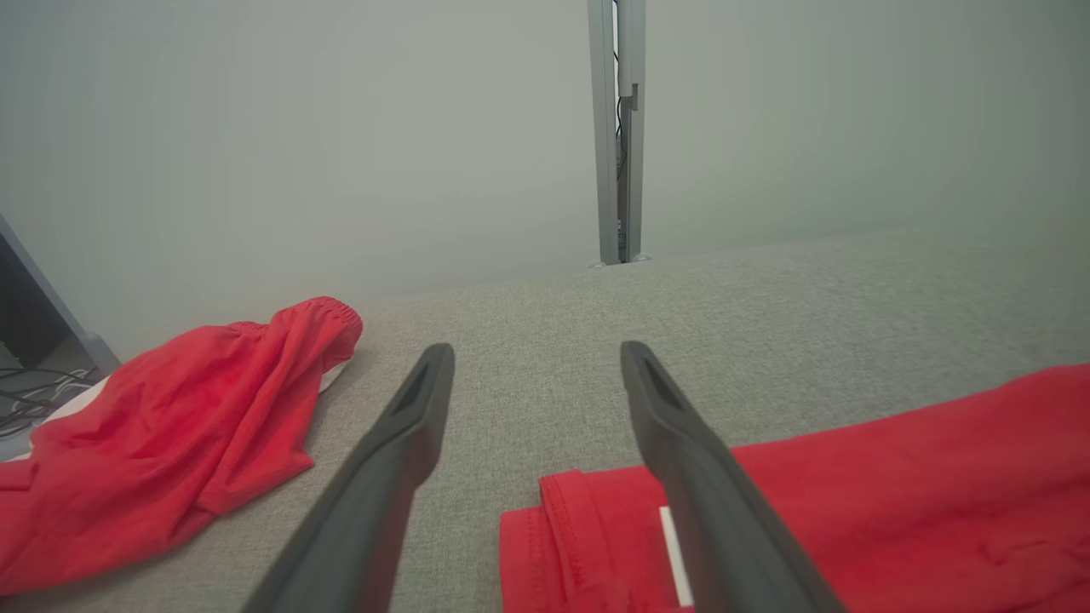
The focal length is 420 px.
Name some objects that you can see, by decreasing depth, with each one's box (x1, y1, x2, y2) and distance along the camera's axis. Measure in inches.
red cloth: [0, 298, 363, 594], 10.6 in
red cloth: [500, 365, 1090, 613], 5.7 in

